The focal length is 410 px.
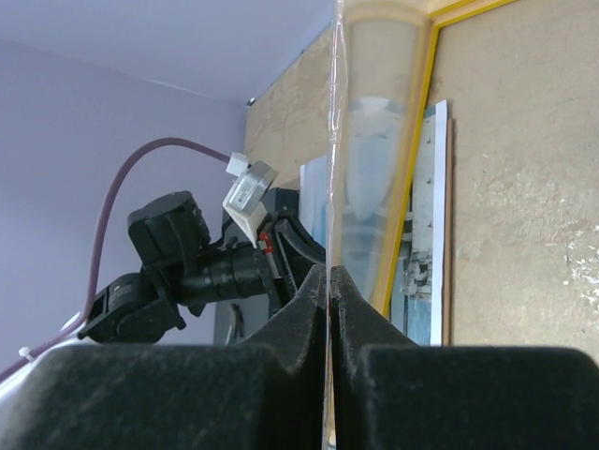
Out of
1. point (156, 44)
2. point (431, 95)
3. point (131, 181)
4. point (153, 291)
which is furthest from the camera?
point (131, 181)

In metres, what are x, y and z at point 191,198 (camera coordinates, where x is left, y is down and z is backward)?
(0.105, -0.026, -0.409)

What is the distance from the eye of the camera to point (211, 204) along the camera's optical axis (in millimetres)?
931

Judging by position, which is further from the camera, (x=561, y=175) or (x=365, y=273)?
(x=365, y=273)

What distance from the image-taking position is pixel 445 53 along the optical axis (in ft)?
1.230

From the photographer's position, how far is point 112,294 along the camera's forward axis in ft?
1.393

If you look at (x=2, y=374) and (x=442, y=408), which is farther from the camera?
(x=2, y=374)

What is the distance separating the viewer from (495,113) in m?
0.317

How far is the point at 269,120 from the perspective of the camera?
802 millimetres

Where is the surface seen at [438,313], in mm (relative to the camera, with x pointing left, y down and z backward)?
(-121, 77, -342)

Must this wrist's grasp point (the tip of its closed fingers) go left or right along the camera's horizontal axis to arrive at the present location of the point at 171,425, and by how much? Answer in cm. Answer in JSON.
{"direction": "left", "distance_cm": 2.1}

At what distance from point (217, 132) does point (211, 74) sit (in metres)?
0.141

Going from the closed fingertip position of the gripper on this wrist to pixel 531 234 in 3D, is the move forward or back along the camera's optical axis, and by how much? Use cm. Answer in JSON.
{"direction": "forward", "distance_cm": 12.8}

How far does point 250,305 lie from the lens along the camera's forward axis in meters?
0.653

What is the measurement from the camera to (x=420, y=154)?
0.386 m

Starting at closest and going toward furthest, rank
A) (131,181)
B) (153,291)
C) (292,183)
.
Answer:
(153,291) → (292,183) → (131,181)

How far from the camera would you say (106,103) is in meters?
0.867

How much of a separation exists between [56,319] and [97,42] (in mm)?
522

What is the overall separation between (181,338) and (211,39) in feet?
1.928

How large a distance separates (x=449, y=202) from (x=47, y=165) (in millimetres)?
773

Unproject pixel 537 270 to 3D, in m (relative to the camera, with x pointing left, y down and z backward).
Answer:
(-0.167, 0.032, -0.270)

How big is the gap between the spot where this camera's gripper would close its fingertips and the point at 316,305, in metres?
0.048

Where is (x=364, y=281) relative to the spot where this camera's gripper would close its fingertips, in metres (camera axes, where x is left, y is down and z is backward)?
(-0.056, 0.041, -0.265)

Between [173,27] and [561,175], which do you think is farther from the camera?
[173,27]

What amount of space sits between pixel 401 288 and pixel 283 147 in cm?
40.4

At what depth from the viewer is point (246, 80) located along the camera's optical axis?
2.819ft

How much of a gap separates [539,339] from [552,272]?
0.155 feet
